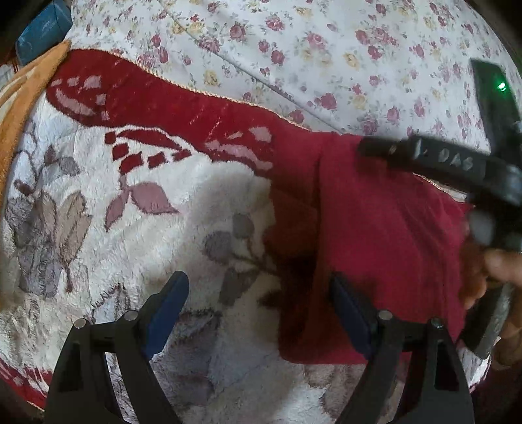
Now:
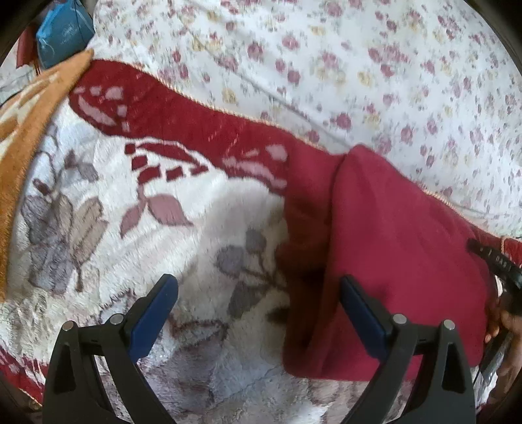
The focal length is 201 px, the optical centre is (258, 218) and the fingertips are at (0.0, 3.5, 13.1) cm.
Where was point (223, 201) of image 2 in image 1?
[207, 186]
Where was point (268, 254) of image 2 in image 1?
[256, 239]
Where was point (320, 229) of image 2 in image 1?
[307, 213]
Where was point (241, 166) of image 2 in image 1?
[224, 149]
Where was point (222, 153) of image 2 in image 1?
[205, 137]
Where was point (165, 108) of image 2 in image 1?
[145, 93]
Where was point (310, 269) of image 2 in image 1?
[300, 250]
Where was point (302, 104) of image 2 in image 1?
[286, 85]
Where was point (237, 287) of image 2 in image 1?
[227, 274]
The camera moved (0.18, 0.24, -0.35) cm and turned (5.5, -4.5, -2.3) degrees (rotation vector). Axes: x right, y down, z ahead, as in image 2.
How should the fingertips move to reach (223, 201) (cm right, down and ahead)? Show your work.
Same point in image 1: (207, 186)
Lens distortion: small
Without the rotation = (207, 186) rotated by (-5.5, 4.5, 2.3) degrees = (225, 204)
Disparity in y = 204 - 201 = 3 px, too small to triangulate
Depth by eye ~ 18.0 cm
Right of the camera = (x - centre x) * depth / focal length = (223 - 258) * 18.0 / 201 = -3.1 cm
Down from the camera = (y - centre y) * depth / focal length = (201 - 218) * 18.0 / 201 = -1.5 cm
From the fingertips = (right, down, depth) - fingertips = (-3.1, -1.5, 18.0) - (0.0, 3.5, 13.1) = (-3.1, -5.0, 4.9) cm
Between the fingers? no
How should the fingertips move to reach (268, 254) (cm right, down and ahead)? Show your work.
Same point in image 1: (256, 239)
Lens distortion: small
Without the rotation = (256, 239) rotated by (-5.5, 4.5, 2.3) degrees = (271, 259)
Disparity in y = 259 - 254 = 5 px, too small to triangulate
Depth by eye ~ 15.8 cm
Right of the camera = (x - centre x) * depth / focal length = (268 - 258) * 15.8 / 201 = 0.8 cm
Down from the camera = (y - centre y) * depth / focal length = (254 - 218) * 15.8 / 201 = 2.8 cm
From the fingertips = (right, down, depth) - fingertips = (0.8, 2.8, 15.8) - (0.0, 3.5, 13.1) = (0.8, -0.7, 2.7) cm
Between the fingers? no
